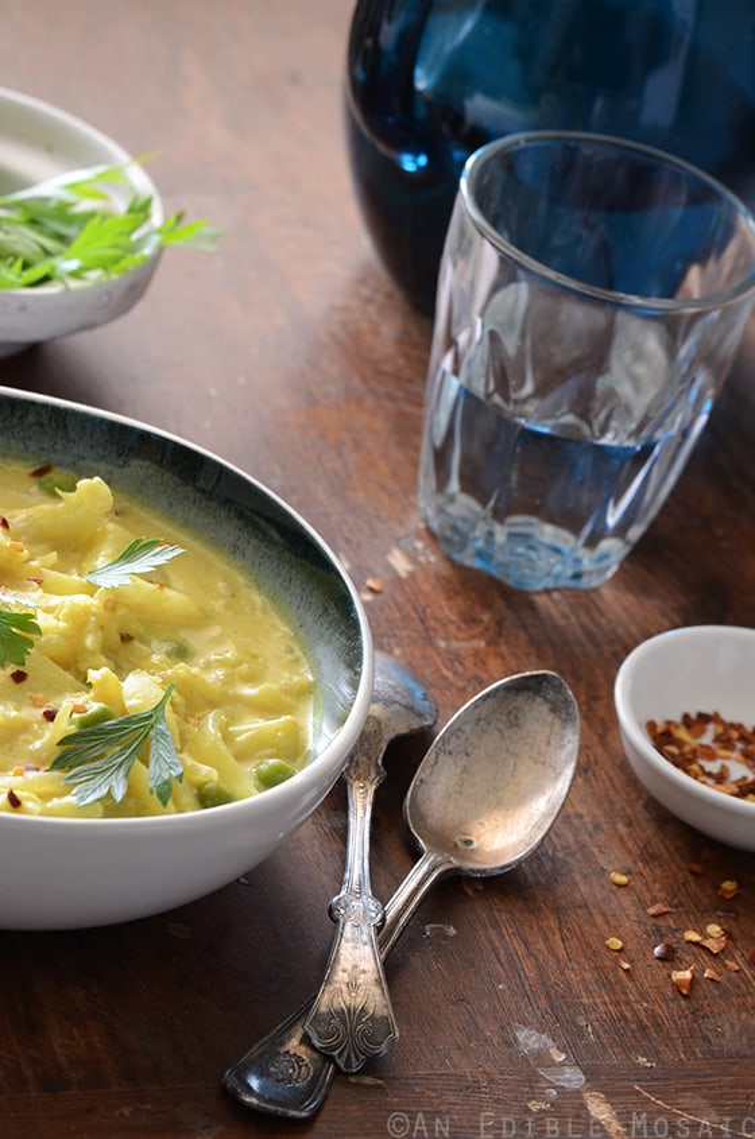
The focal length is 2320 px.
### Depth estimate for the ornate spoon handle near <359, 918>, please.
The camera is 610 millimeters from the ornate spoon handle near <359, 918>.

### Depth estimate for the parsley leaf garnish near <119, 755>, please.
The camera is 566 millimeters from the parsley leaf garnish near <119, 755>.

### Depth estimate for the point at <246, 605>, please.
The camera is 658 millimeters from the point at <246, 605>.

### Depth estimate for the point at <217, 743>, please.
The camera is 598 millimeters from the point at <217, 743>.

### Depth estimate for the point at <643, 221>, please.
The camera is 819 millimeters from the point at <643, 221>.

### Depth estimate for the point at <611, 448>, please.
The camera is 754 millimeters from the point at <611, 448>.

